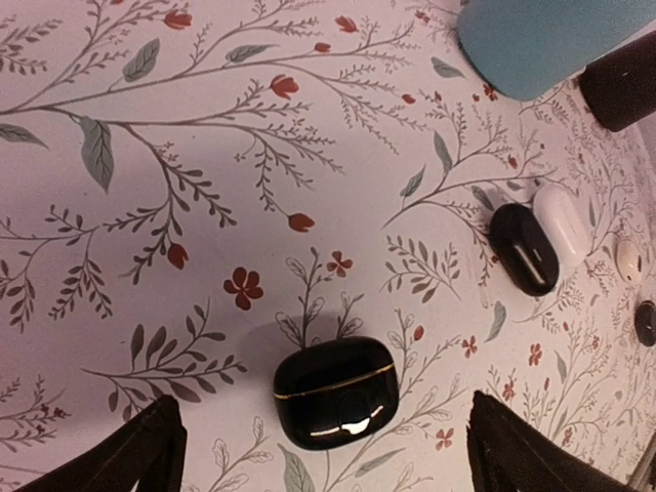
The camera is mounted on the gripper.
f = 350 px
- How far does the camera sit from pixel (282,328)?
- 5.8 in
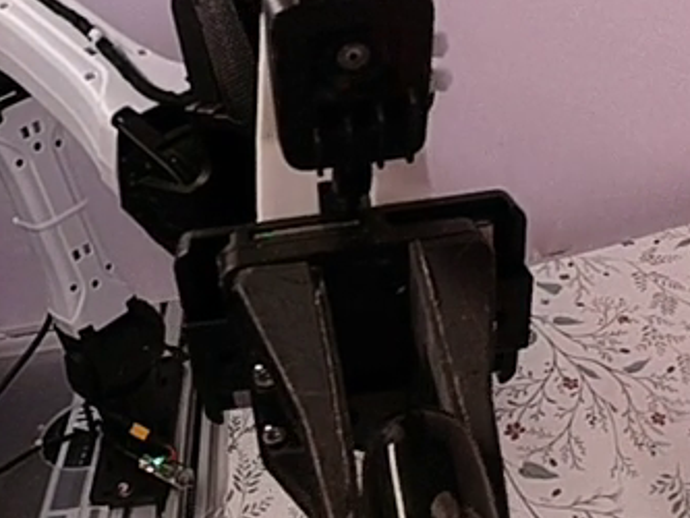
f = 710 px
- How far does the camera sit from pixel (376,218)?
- 7.7 in
